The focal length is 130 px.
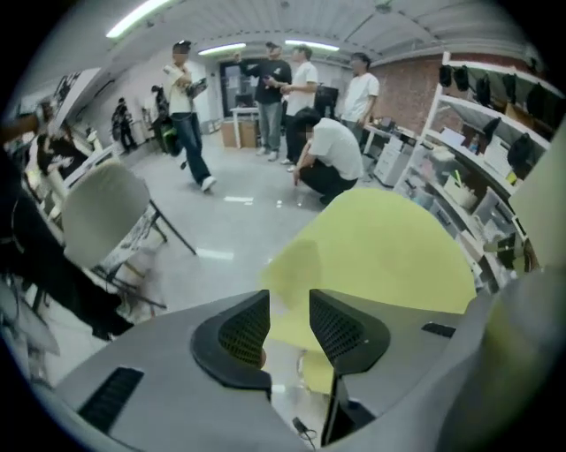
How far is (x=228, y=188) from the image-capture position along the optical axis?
4.616 feet

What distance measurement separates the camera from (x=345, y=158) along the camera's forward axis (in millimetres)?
957

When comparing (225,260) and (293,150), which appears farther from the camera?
(293,150)

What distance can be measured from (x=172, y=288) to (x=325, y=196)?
4.789 feet

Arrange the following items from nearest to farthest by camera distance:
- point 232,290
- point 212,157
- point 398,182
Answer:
point 232,290 → point 398,182 → point 212,157

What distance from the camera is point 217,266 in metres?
0.820

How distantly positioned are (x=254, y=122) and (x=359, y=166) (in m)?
2.086

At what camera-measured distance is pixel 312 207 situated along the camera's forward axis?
129.5 cm

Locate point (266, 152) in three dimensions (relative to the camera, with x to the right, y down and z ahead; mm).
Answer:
(-341, -1245, 2099)

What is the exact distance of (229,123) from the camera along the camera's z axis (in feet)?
6.574

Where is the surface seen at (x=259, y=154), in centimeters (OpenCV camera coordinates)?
(-45.8, -120.8, 208.4)

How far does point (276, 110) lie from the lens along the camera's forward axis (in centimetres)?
146.9

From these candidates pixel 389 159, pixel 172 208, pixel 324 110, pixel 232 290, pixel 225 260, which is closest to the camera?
pixel 232 290

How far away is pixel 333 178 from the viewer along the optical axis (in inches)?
42.52

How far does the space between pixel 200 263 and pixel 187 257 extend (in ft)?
0.402

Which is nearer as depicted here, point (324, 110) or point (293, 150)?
point (293, 150)

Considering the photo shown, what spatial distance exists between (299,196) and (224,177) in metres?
0.995

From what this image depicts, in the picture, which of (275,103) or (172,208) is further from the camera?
(275,103)

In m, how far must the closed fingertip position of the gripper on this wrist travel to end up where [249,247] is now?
0.884

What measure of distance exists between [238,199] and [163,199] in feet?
3.099

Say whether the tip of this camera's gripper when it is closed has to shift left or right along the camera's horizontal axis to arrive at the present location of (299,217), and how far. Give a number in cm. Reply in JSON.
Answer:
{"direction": "right", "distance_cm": 10.4}

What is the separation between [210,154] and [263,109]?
125.7 cm

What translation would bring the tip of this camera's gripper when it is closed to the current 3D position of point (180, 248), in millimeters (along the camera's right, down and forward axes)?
(-815, 123, 752)

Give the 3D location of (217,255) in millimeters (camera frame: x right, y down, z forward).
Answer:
(-483, 213, 872)

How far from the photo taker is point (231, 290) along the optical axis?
2.401 feet

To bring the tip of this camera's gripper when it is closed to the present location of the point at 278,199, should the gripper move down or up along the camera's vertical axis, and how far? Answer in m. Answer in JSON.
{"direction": "up", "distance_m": 0.320}

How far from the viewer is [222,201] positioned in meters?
1.251
